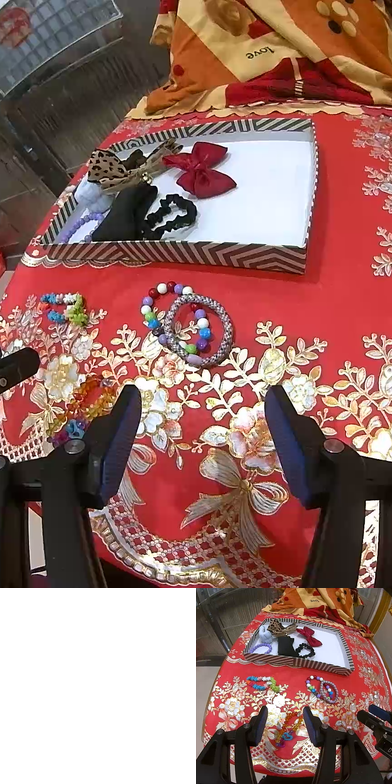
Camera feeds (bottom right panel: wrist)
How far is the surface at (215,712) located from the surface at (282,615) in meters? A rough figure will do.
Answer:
0.53
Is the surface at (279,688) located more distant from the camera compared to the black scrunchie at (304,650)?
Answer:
no
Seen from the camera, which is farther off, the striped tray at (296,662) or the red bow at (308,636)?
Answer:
red bow
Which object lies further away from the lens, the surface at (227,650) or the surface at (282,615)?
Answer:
surface at (227,650)
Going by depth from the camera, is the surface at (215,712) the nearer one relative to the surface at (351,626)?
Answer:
yes
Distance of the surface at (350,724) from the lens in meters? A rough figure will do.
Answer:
0.20
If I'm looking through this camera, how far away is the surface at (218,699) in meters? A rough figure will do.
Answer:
0.19
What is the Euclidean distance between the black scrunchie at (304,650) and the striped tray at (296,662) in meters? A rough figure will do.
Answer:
0.08
